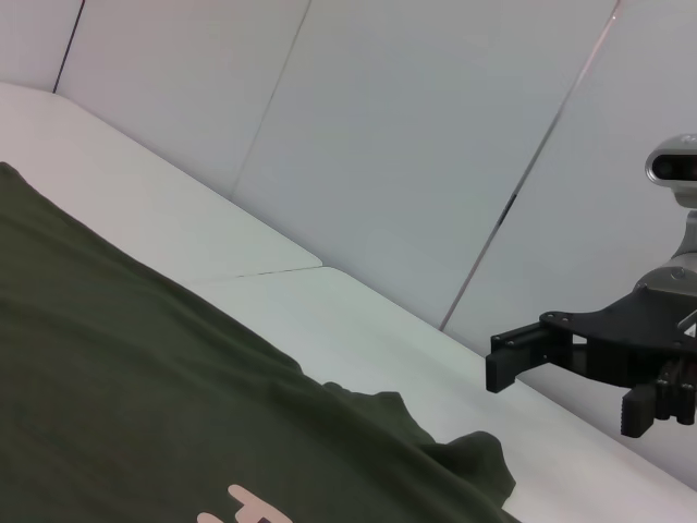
Please identify which of pixel (611, 195) and pixel (161, 393) is nearest the camera. pixel (161, 393)
Who's closer to the camera, pixel (125, 429) or pixel (273, 320)? pixel (125, 429)
How much is the distance from pixel (181, 304) to pixel (315, 78)? 48.8 cm
How far from pixel (339, 263) is pixel (161, 393)? 52.7 cm
Would you say pixel (315, 78) lies more than 39 cm from where the camera is? (Y/N) Y
Where along the depth axis is pixel (181, 304), counting from the camera? 58.6 cm
